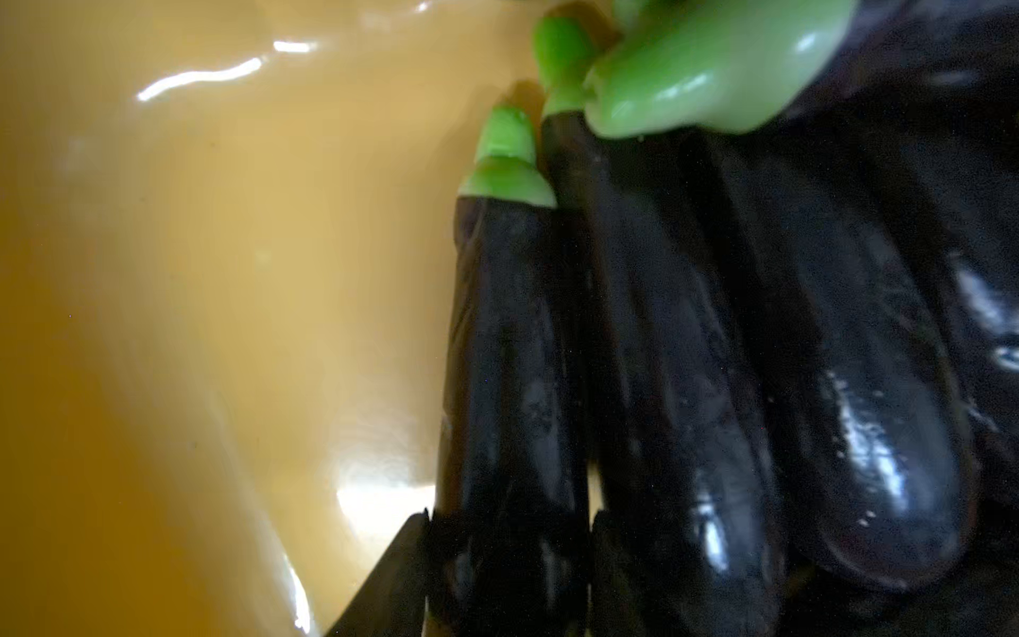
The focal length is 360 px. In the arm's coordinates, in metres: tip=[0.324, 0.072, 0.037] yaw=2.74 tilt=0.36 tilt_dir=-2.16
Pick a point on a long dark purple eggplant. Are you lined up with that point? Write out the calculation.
Long dark purple eggplant: at (851, 293)
Where the gripper would land: (501, 484)
Offset right in the picture ≈ 0.063 m
Offset up in the picture ≈ 0.059 m
Picture right, in the arm's axes = (cos(yaw), sin(yaw)) = (cos(2.74), sin(2.74)) = (-0.920, 0.391)
Picture up, in the arm's axes = (-sin(yaw), cos(yaw)) = (-0.391, -0.920)
Move = offset right * picture right + offset up * picture up = 0.063 * (-0.920, 0.391) + 0.059 * (-0.391, -0.920) = (-0.081, -0.030) m
Target = tip + move = (0.324, 0.072) + (-0.081, -0.030) = (0.243, 0.042) m
Distance to move = sqrt((-0.081)^2 + (-0.030)^2) = 0.086 m
Lined up (within 0.02 m)? 0.086 >= 0.02, so no
